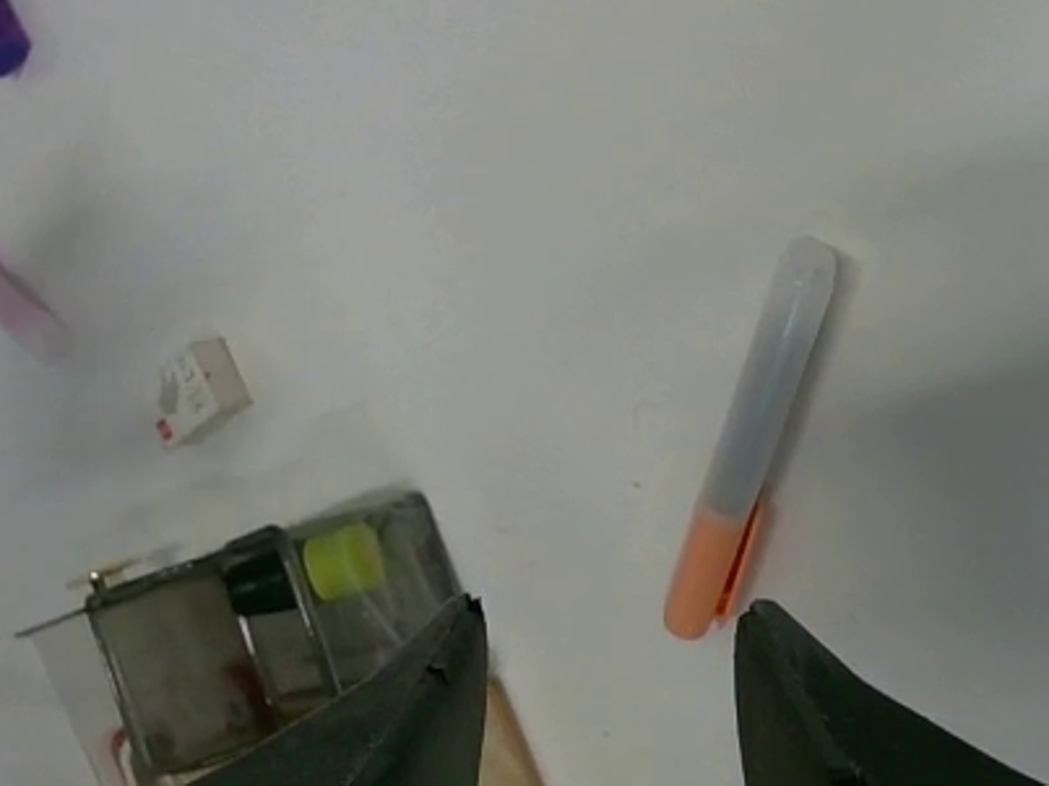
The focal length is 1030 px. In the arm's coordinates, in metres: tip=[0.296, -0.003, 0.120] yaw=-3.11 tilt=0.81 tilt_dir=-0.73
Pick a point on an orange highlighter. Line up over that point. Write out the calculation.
Orange highlighter: pixel (719, 545)
Spot straight below the gripper: (946, 411)
Offset right in the picture ≈ -0.053 m
Offset up in the picture ≈ -0.043 m
Picture right, in the arm's axes = (cos(yaw), sin(yaw)) = (cos(-3.11), sin(-3.11)) = (-1.000, -0.032)
Picture up, in the arm's axes = (-sin(yaw), cos(yaw)) = (0.032, -1.000)
Move = offset right × picture right + offset up × picture up = -0.053 × (-1.000, -0.032) + (-0.043) × (0.032, -1.000) = (0.052, 0.045) m
New position = tip + move = (0.296, -0.003) + (0.052, 0.045) = (0.348, 0.042) m
Length of the move = √(0.052² + 0.045²) = 0.069 m
Lined up before moving (within 0.02 m)? 0.069 ≥ 0.02, so no
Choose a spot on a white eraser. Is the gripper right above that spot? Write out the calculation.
White eraser: pixel (204, 391)
Spot straight below the gripper: (946, 411)
Offset right in the picture ≈ -0.296 m
Offset up in the picture ≈ -0.037 m
Picture right, in the arm's axes = (cos(yaw), sin(yaw)) = (cos(-3.11), sin(-3.11)) = (-1.000, -0.032)
Picture up, in the arm's axes = (-sin(yaw), cos(yaw)) = (0.032, -1.000)
Move = offset right × picture right + offset up × picture up = -0.296 × (-1.000, -0.032) + (-0.037) × (0.032, -1.000) = (0.295, 0.046) m
New position = tip + move = (0.296, -0.003) + (0.295, 0.046) = (0.591, 0.043) m
Length of the move = √(0.295² + 0.046²) = 0.299 m
Lined up (within 0.02 m)? 0.299 ≥ 0.02, so no
